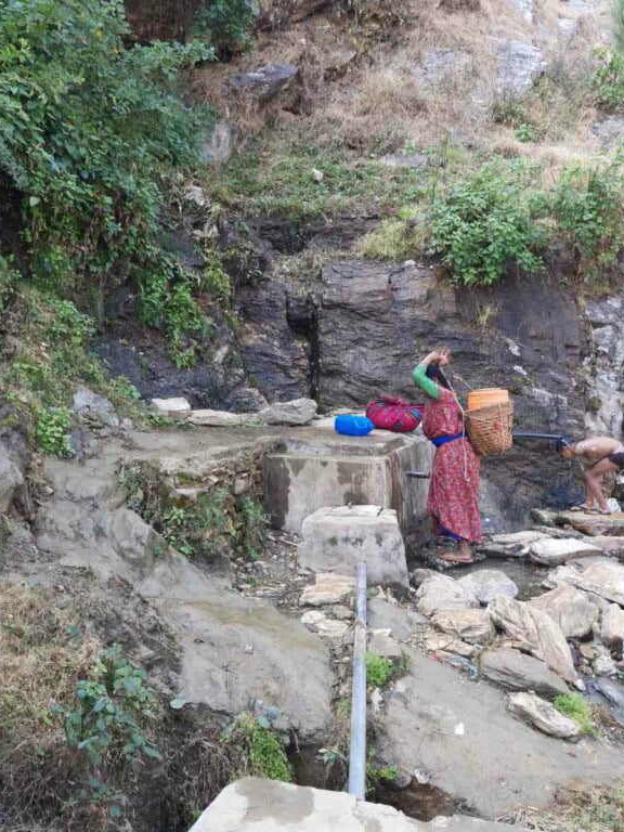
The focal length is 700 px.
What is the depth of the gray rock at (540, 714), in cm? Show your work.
Opposite edges: (508, 695), (579, 736)
Actual size ≈ 45.3 cm
Size in pixels = √((579 - 508)² + (736 - 695)²) = 82 px
Depth = focal length × actual size / size in pixels = 700 × 45.3 / 82 = 386.7 cm
